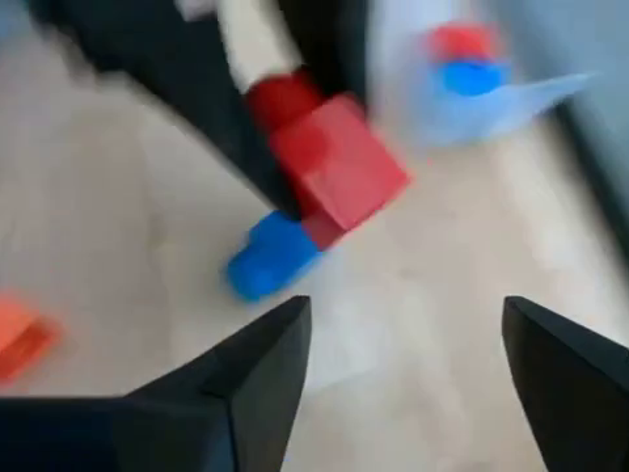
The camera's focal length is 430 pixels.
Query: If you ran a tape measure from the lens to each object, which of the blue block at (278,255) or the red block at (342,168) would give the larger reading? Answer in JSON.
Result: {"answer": "the blue block"}
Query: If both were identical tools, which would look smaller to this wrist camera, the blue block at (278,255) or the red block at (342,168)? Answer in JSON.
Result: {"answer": "the blue block"}
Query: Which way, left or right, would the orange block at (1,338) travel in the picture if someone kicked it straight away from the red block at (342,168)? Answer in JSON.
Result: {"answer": "left"}
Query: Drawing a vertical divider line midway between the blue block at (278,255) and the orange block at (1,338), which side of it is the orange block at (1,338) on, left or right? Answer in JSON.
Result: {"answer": "left"}
